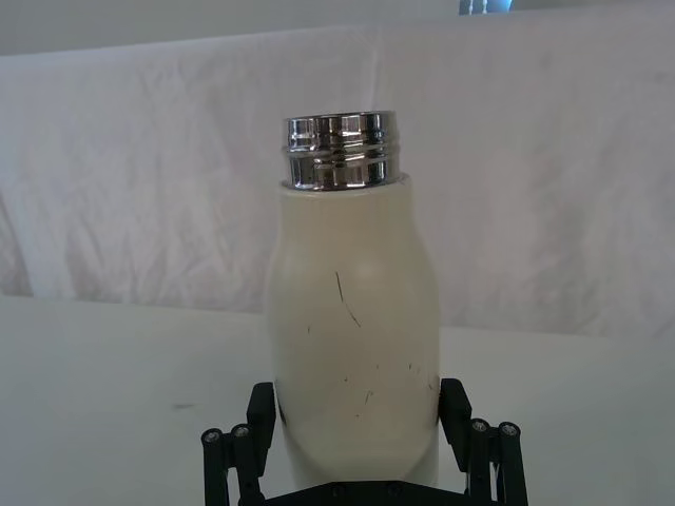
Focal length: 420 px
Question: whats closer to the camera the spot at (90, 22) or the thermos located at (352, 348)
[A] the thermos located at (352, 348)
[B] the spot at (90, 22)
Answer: A

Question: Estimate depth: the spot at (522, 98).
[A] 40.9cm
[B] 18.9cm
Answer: A

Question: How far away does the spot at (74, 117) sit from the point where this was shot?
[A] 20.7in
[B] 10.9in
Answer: A

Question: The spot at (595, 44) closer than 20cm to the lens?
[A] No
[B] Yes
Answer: A

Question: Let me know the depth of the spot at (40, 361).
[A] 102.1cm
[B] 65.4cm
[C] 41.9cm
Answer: C

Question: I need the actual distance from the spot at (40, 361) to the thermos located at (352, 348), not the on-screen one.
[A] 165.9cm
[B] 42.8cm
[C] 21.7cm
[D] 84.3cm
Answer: B

